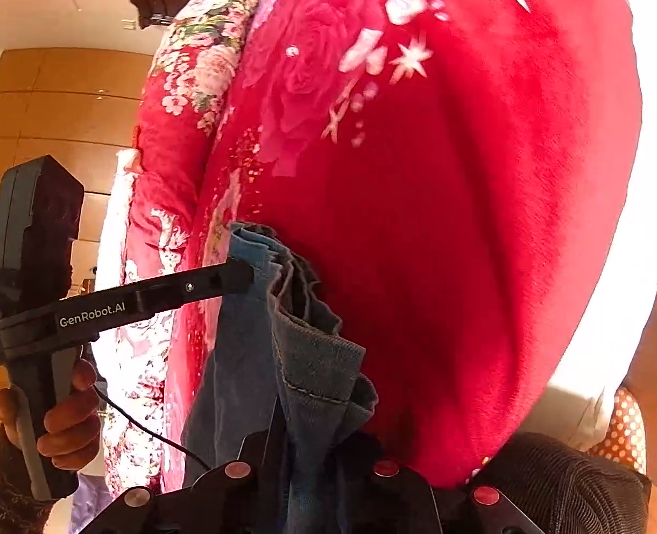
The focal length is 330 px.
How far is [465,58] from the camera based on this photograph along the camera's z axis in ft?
0.363

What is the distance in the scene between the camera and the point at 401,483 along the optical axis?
0.071m

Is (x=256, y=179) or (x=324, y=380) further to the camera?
(x=256, y=179)

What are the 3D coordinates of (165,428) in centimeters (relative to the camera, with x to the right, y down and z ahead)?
(-44.4, 42.8, 74.3)

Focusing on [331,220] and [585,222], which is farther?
[331,220]

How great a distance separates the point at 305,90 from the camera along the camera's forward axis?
25.6cm

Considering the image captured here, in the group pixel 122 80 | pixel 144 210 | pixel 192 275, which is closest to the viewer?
pixel 192 275

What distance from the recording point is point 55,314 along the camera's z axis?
111mm

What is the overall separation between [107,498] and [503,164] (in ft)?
8.508

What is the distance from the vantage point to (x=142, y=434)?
806 mm

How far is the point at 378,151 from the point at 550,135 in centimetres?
8.1

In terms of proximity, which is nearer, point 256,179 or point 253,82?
point 256,179

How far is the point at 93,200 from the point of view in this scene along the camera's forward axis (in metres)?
2.210

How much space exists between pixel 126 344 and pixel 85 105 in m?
2.470

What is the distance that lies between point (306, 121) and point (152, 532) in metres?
0.253

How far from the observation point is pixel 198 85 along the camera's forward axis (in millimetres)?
625

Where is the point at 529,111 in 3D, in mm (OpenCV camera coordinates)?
(71, -58, 93)

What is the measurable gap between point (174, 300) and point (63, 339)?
6.3 centimetres

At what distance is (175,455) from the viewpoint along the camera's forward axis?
0.573m

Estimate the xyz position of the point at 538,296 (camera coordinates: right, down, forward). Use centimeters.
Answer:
(6.8, 0.7, 9.2)

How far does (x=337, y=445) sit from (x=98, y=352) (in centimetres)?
94.0

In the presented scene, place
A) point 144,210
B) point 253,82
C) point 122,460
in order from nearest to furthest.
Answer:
point 253,82 → point 144,210 → point 122,460

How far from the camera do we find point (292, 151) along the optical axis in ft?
0.803
